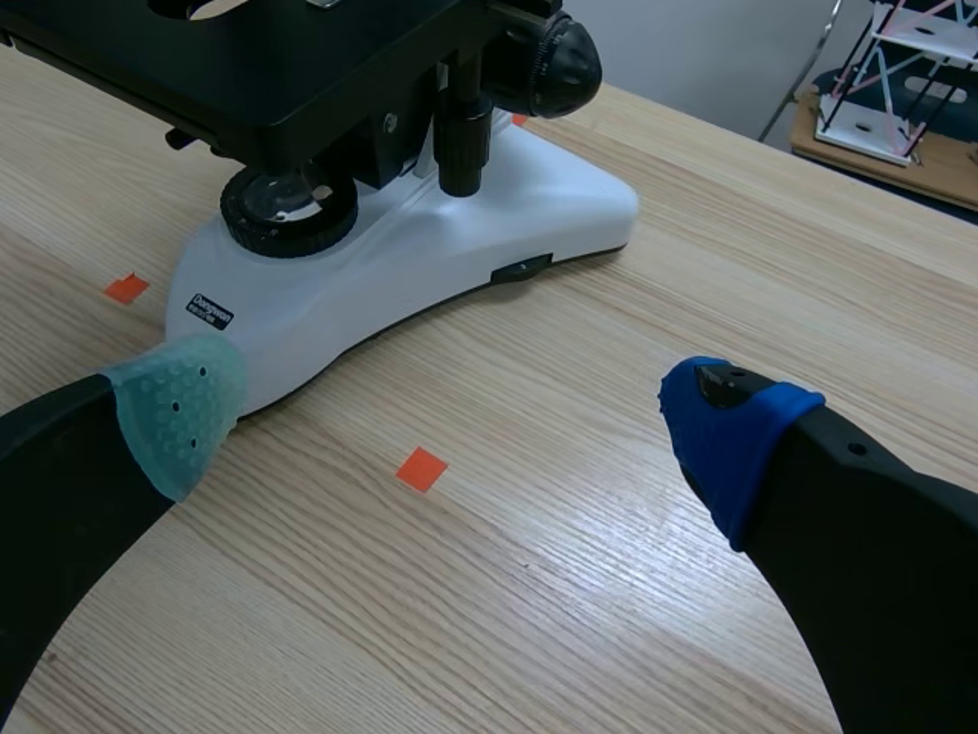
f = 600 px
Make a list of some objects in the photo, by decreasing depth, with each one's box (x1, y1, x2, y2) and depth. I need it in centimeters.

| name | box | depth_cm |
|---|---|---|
| white rack | [816, 0, 978, 167] | 88.7 |
| orange tape square | [104, 274, 150, 306] | 35.6 |
| orange tape square | [397, 448, 448, 492] | 30.8 |

